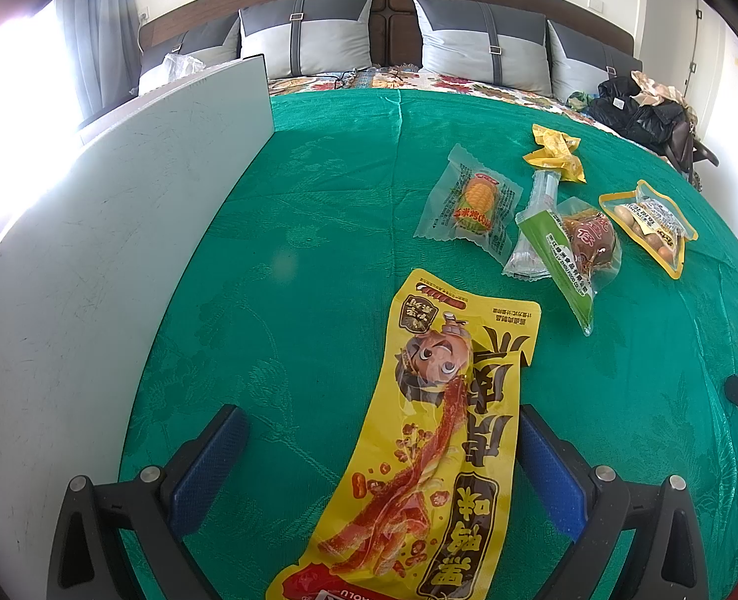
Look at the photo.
Which is farther away in this picture, point (185, 231) or point (518, 543)?
1) point (518, 543)
2) point (185, 231)

2

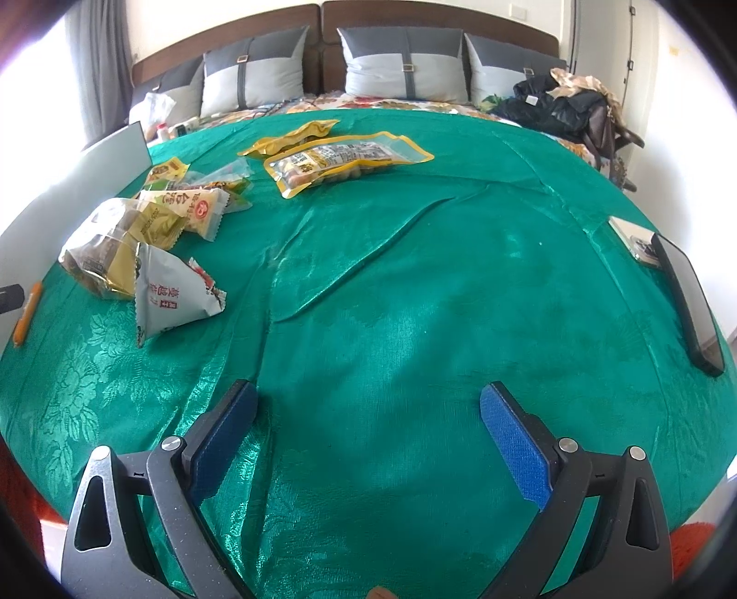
Which is farther away in this picture, point (218, 331) or point (252, 484)?
1) point (252, 484)
2) point (218, 331)

2

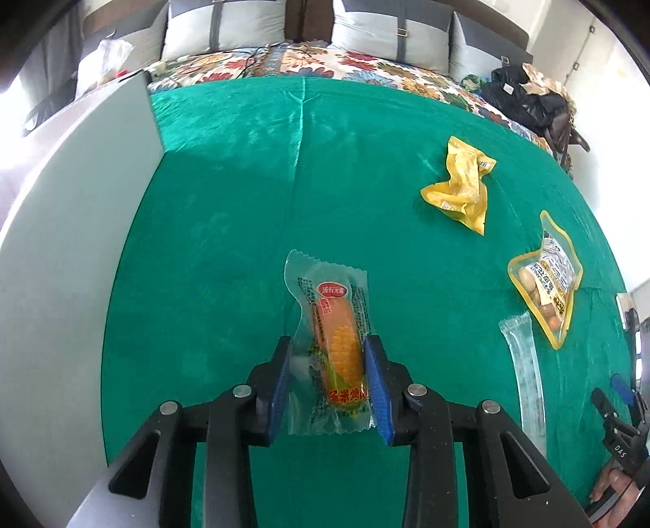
Which is farther away in this picture, point (178, 412) or point (377, 69)?
1) point (178, 412)
2) point (377, 69)

2

